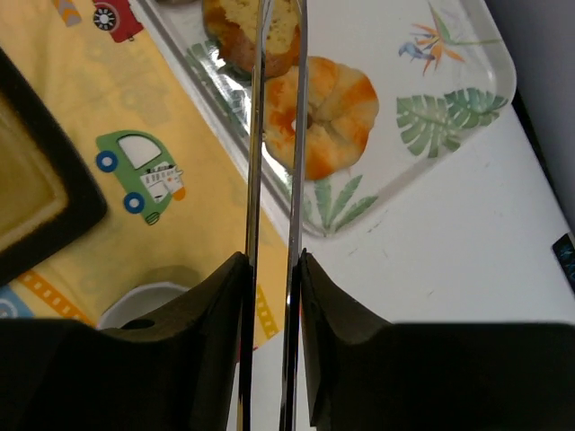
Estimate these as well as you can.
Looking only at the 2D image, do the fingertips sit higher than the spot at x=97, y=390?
yes
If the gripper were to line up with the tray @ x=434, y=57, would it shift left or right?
right
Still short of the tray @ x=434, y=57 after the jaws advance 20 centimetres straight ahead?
yes
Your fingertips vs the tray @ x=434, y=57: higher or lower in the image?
lower
